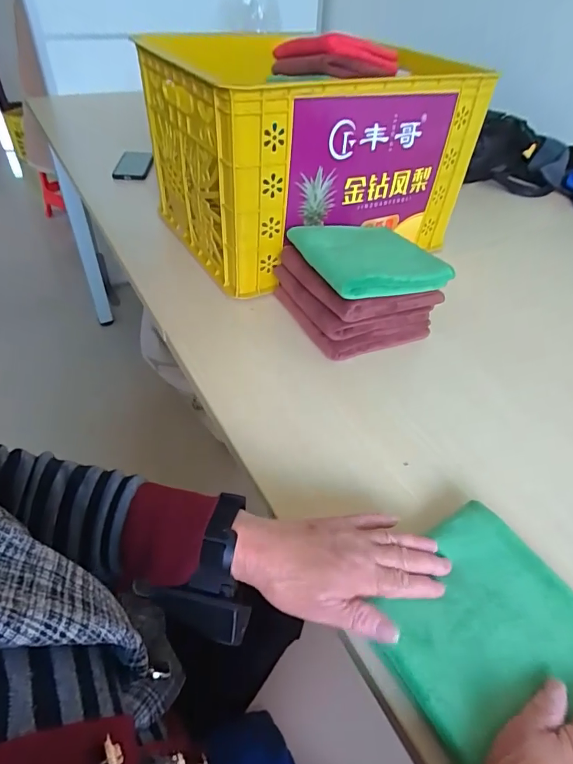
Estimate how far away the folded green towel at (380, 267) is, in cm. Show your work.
Endpoints: (287, 233), (454, 276)
Physical size ≈ 23.7 cm
Size in the image = √((454 - 287)² + (276 - 233)²) = 172 px
Focal length ≈ 450 px
Distance = focal length · physical size / size in the image = 450 · 23.7 / 172 = 62.0 cm
